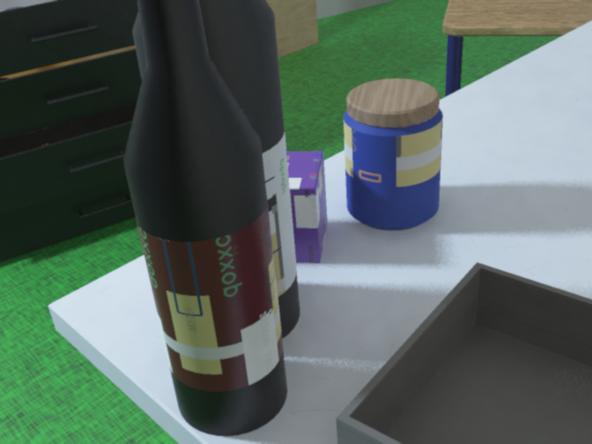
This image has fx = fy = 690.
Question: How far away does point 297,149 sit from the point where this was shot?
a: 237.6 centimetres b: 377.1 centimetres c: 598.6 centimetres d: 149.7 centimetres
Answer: a

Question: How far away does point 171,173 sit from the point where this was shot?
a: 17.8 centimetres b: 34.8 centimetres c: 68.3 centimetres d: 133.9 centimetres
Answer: b

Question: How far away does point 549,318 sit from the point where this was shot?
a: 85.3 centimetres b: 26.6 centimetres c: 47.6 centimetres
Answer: c

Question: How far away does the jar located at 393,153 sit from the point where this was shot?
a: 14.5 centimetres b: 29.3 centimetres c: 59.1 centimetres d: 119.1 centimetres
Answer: c

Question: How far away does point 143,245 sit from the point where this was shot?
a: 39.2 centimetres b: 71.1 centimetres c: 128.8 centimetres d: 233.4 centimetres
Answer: a

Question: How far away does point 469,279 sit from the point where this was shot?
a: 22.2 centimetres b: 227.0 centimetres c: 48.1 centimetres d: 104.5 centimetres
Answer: c

